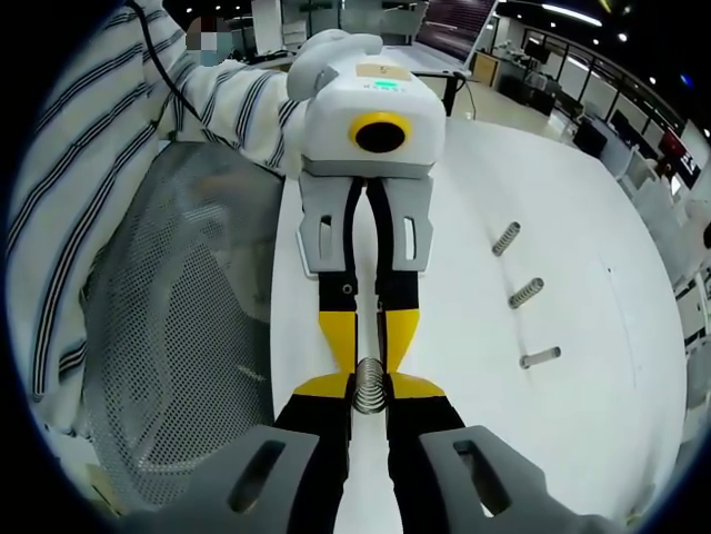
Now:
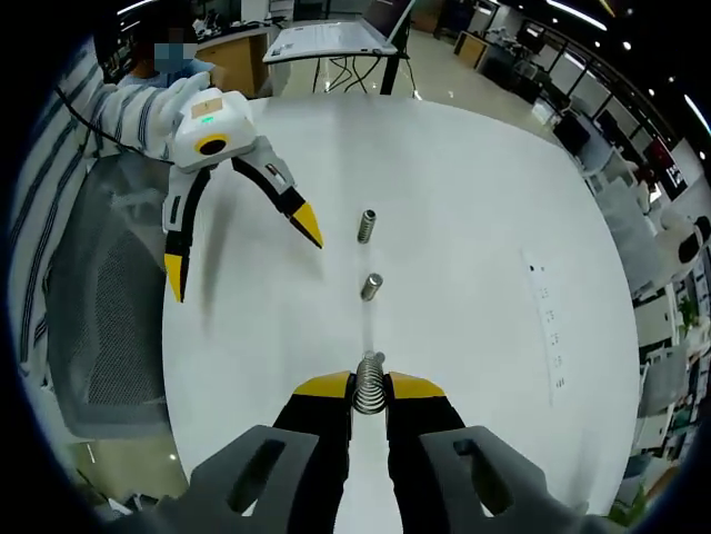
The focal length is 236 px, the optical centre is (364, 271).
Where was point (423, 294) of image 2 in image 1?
[551, 299]
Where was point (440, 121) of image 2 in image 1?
[509, 143]
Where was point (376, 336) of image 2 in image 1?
[527, 341]
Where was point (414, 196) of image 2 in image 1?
[521, 212]
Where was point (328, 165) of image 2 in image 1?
[441, 182]
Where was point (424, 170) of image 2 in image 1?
[518, 189]
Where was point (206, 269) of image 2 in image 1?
hidden
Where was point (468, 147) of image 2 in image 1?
[538, 166]
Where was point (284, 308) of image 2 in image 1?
[446, 325]
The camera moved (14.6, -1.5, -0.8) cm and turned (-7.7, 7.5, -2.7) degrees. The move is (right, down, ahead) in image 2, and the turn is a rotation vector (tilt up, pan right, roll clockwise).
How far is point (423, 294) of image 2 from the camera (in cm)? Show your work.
Match in image 1: (551, 299)
Lens distortion: too large to triangulate
Depth ≈ 29.2 cm
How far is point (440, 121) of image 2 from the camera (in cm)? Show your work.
Match in image 1: (509, 143)
Lens distortion: too large to triangulate
Depth ≈ 45.7 cm
